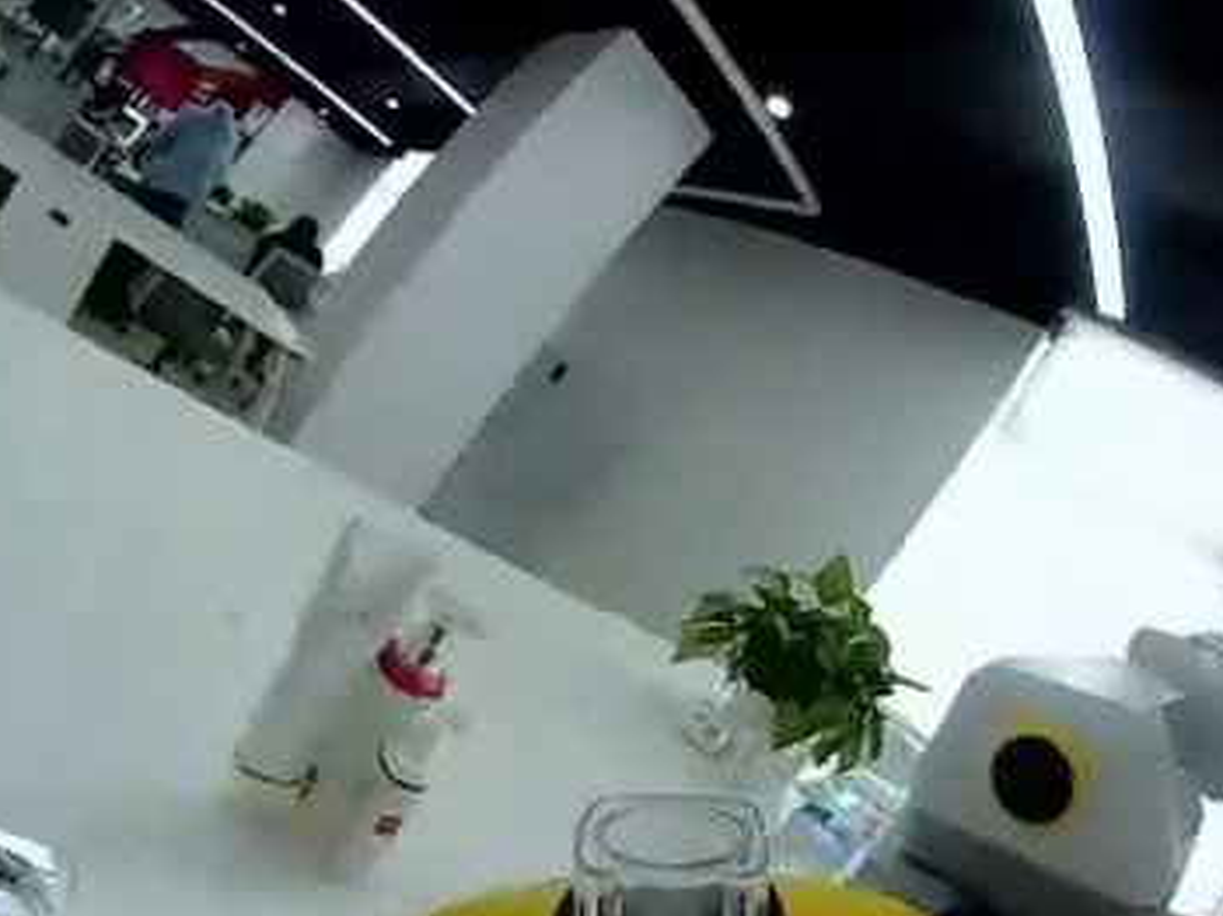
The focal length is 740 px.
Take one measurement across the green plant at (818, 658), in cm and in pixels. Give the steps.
Actual span ≈ 30.8 cm
Opposite edges: (740, 591), (883, 714)
Span in pixels = √((883 - 740)² + (714 - 591)²) = 189 px
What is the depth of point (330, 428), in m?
2.613
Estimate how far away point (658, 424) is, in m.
3.300
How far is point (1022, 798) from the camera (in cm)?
16.1
